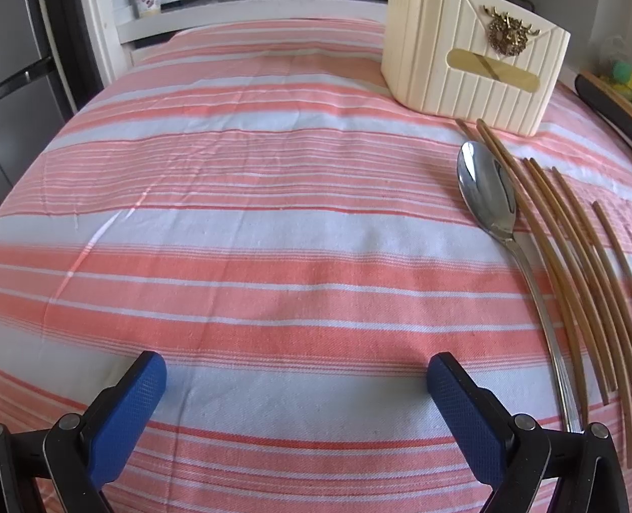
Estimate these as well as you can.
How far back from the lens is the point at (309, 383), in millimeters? Approximately 105 mm.
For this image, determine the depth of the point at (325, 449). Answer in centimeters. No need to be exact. Approximately 9 cm.
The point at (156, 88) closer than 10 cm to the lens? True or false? False.
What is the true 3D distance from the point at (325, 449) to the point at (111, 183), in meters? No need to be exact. Approximately 0.19 m.
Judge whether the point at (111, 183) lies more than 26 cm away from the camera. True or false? False.
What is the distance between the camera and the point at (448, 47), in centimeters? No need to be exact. Approximately 19 cm.
